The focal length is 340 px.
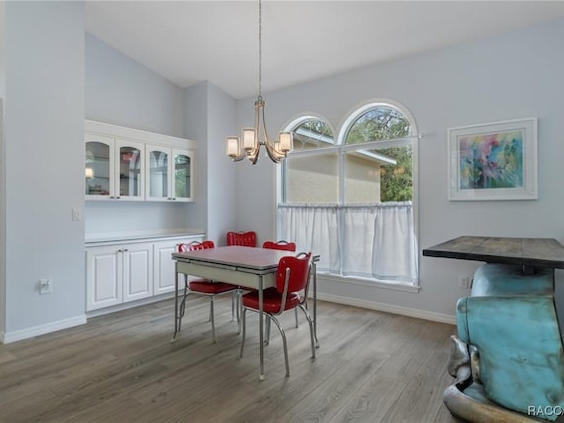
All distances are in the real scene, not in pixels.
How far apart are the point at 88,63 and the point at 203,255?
9.94 ft

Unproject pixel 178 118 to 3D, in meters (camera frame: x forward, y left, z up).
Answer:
(5.15, 1.57, 1.40)

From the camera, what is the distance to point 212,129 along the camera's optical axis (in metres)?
4.95

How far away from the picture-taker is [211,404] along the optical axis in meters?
2.11

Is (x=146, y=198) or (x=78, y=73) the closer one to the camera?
(x=78, y=73)

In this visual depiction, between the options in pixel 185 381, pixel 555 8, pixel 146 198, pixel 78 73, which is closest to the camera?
pixel 185 381

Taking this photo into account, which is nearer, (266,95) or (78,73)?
(78,73)

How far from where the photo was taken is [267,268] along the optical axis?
2.47 metres

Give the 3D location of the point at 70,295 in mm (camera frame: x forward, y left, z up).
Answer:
(3457, 2143, -849)

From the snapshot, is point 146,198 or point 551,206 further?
point 146,198

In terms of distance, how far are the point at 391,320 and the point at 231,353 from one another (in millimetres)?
1773

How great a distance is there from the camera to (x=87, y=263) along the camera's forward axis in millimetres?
3638

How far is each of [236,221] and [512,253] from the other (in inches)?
153

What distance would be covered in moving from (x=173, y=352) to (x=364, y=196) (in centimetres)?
270

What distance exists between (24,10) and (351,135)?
3.55 metres

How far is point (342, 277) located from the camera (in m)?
4.28

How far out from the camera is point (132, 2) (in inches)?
140

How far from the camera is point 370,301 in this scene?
404cm

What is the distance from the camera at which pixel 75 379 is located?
7.93 ft

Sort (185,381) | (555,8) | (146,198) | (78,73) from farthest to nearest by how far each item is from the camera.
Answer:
(146,198), (78,73), (555,8), (185,381)

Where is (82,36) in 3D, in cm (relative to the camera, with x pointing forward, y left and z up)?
(354, 206, 182)

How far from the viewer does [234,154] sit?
302cm

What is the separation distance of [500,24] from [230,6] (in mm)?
2565
